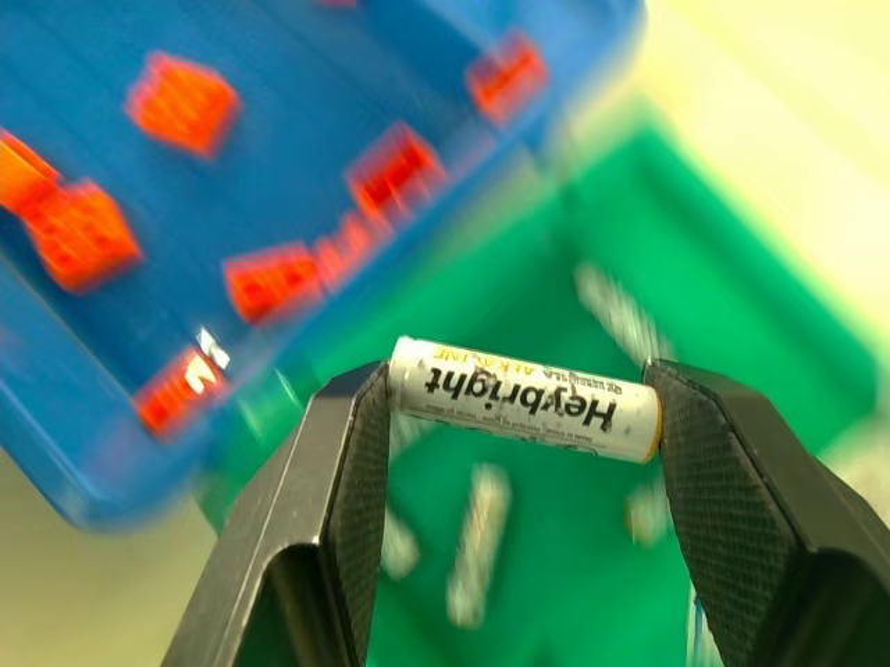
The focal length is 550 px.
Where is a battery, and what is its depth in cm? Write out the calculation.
Pixel: (440, 382)
Opposite edges: (390, 373), (660, 427)
Apparent size = √((660 - 390)² + (427 - 373)²) = 275 px
True size ≈ 4.8 cm
Distance = focal length · true size / apparent size = 550 · 4.8 / 275 = 9.6 cm
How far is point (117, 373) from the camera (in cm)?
19.4
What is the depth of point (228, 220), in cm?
21.0
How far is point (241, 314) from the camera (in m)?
0.199
